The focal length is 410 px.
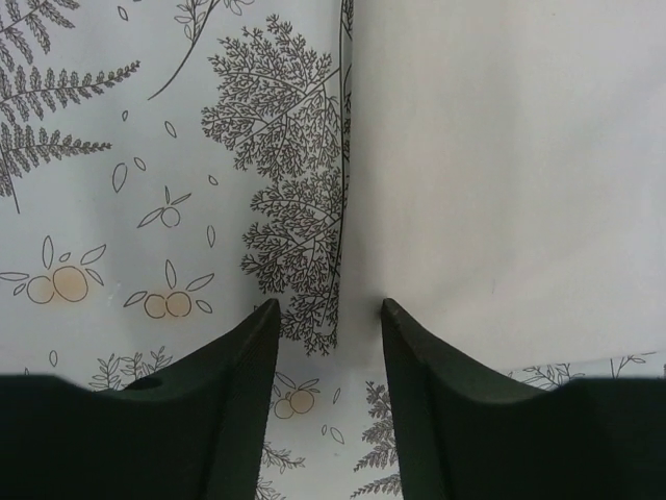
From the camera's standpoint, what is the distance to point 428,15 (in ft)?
0.47

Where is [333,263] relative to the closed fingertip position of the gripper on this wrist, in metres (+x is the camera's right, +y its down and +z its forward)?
(0.001, -0.016, 0.004)

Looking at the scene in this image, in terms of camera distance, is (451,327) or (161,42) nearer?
(161,42)

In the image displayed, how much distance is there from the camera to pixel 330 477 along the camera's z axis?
0.17 m

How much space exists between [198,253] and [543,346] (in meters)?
0.15

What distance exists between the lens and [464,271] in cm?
15.6

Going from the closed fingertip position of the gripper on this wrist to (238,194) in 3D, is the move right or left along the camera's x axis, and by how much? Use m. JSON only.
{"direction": "left", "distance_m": 0.032}

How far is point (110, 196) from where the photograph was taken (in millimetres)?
137

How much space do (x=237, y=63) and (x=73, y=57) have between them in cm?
5.1

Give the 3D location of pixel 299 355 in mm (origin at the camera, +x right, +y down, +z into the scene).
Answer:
(-13, 39, 158)

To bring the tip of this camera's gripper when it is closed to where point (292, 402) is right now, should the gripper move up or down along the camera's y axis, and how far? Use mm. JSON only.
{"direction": "down", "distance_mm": 39}

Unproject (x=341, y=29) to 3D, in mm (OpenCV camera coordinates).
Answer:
(3, -77, 139)

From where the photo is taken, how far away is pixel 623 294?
175 mm

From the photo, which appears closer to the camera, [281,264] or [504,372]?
[281,264]

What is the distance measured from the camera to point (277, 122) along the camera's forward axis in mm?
141

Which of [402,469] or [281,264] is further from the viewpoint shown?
[281,264]

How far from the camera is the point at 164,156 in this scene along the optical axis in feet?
0.45

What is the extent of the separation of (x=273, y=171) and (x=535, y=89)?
0.10m

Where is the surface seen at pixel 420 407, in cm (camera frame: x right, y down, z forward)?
(1.9, 3.3, 8.7)

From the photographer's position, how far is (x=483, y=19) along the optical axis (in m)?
0.14

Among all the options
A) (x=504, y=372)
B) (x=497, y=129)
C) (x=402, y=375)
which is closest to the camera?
(x=402, y=375)

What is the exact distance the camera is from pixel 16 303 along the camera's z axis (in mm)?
139

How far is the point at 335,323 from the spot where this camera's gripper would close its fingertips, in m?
0.01

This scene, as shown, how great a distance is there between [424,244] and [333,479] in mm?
106

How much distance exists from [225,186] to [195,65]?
41 mm

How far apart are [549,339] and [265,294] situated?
4.76 inches

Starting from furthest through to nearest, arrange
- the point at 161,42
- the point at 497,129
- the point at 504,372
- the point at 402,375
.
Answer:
the point at 504,372 > the point at 497,129 > the point at 161,42 > the point at 402,375
